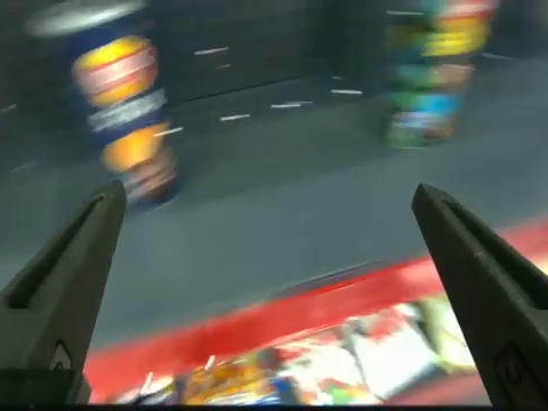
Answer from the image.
What's the depth of the blue can seen at (126, 114) in this frame? -> around 331mm
Point (202, 274) from point (140, 371), distance? -> around 94mm
What's the distance to point (140, 371) from the camera position? -> around 289mm
Is point (376, 280) farther from the camera than point (170, 220)? Write 1 for yes and 0 for no. -> 0
What's the z-distance of point (460, 376) from the camera? -> around 669mm
